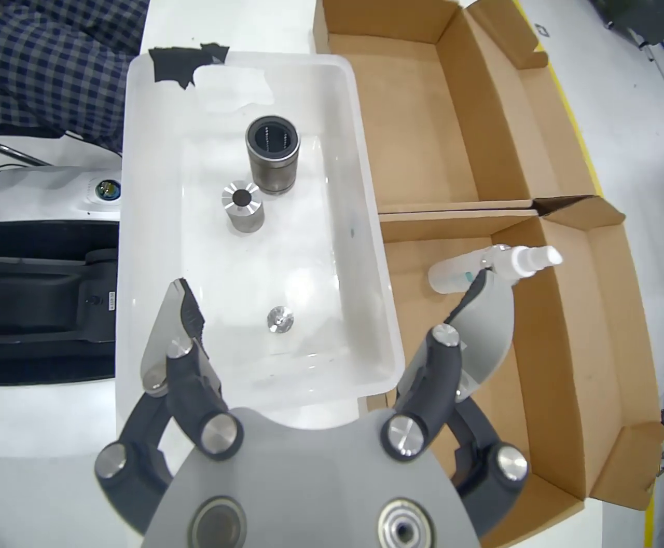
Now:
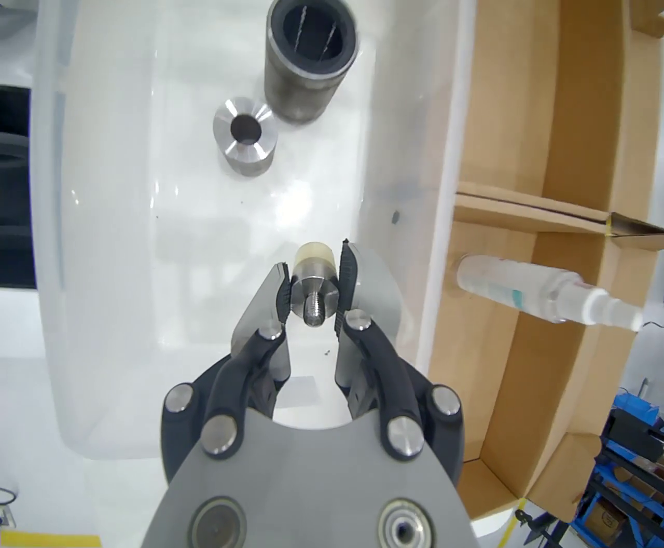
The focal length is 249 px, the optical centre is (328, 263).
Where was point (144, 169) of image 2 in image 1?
[178, 240]
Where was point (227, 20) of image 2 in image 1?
[226, 144]
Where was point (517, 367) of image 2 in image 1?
[523, 358]
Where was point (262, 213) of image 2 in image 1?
[261, 257]
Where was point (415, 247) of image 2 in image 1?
[364, 244]
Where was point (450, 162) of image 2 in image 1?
[367, 184]
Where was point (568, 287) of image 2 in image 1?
[498, 253]
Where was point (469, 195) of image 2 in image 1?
[401, 212]
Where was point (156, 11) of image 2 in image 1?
[181, 146]
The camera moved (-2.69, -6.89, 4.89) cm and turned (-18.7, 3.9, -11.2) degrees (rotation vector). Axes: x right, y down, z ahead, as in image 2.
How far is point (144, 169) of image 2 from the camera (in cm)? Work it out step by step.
Match in image 1: (178, 240)
Lens distortion: too large to triangulate
Depth by eye ≈ 17.8 cm
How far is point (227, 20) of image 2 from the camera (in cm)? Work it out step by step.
Match in image 1: (226, 144)
Lens distortion: too large to triangulate
Depth by eye ≈ 17.2 cm
